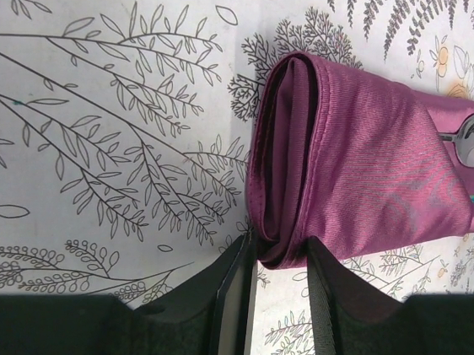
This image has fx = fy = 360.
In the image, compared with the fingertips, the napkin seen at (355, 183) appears higher.
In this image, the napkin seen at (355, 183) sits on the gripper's right.
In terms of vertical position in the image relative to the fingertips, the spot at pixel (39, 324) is further down.
